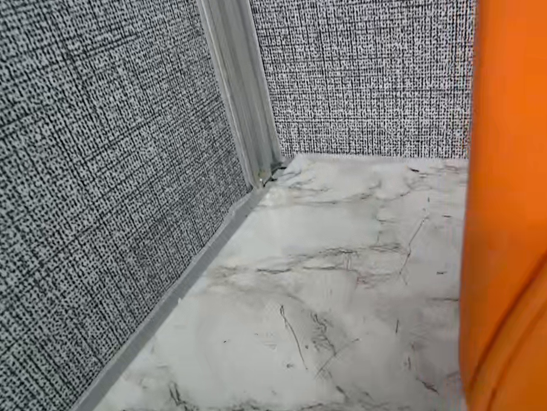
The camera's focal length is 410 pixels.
Distance from camera: which is greater, point (x=211, y=45) or point (x=220, y=404)?
point (x=211, y=45)
Camera-to-point (x=115, y=190) range in mm? No need to be exact.
379 millimeters
closest to cam between point (x=22, y=353) and point (x=305, y=0)?
point (x=22, y=353)
Any idea how far point (x=115, y=190) is from point (x=220, y=404) in mm? No need to be exact.
204 millimeters
What is the depth value of point (x=306, y=367) in mm? No need to be exact.
257 millimeters
how far away is point (x=337, y=8) from the camera in this shot
Answer in mm. No need to be exact.
439 millimeters
